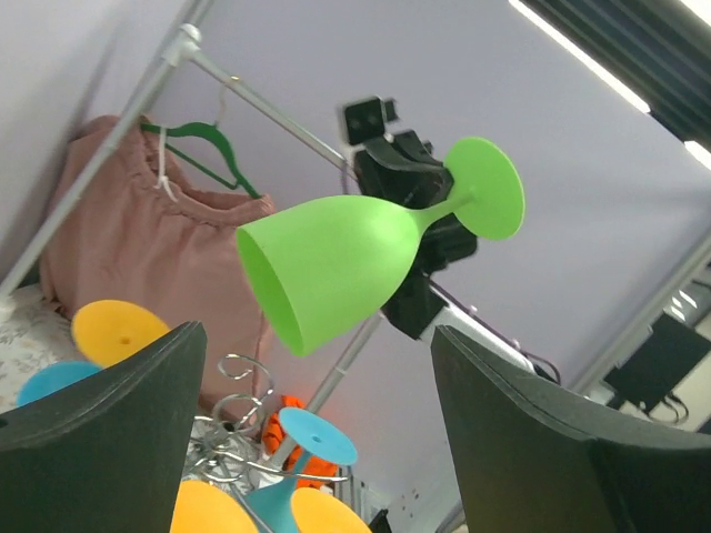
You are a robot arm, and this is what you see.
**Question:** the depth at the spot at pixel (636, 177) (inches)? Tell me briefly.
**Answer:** The range from the camera to the spot at pixel (636, 177) is 38.0 inches.

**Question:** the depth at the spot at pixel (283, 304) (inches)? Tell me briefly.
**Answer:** The range from the camera to the spot at pixel (283, 304) is 10.9 inches.

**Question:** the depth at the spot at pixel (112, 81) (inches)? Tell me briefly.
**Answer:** The range from the camera to the spot at pixel (112, 81) is 30.1 inches.

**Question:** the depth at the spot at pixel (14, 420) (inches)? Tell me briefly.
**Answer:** The range from the camera to the spot at pixel (14, 420) is 2.8 inches.

